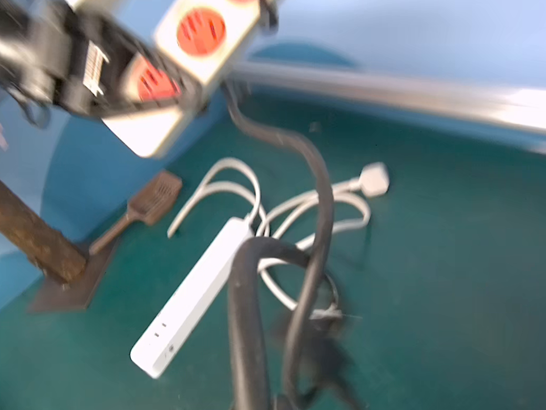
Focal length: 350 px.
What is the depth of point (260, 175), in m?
0.645
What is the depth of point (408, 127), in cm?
58.0
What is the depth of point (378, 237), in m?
0.462
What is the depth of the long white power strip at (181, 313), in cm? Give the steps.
Actual size ≈ 23.3 cm
Edge pixels: (141, 368), (249, 224)
Size in the image = √((249 − 141)² + (368 − 224)²) = 180 px
Depth = focal length × actual size ÷ size in the image = 350 × 23.3 ÷ 180 = 45.3 cm
